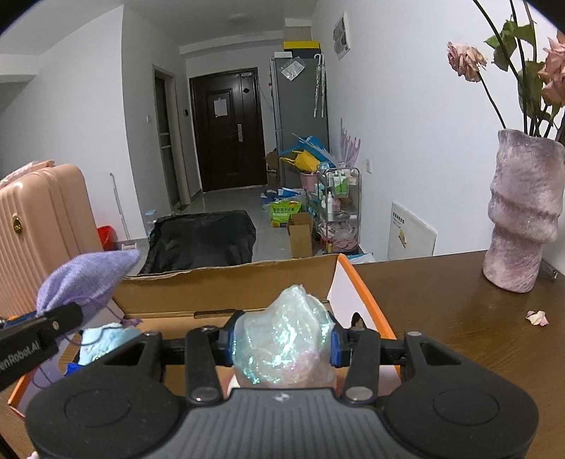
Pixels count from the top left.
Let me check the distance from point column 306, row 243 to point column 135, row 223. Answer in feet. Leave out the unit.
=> 5.9
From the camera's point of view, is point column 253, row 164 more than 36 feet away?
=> No
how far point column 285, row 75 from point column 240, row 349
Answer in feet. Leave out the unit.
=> 9.4
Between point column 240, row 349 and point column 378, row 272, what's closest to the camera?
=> point column 240, row 349
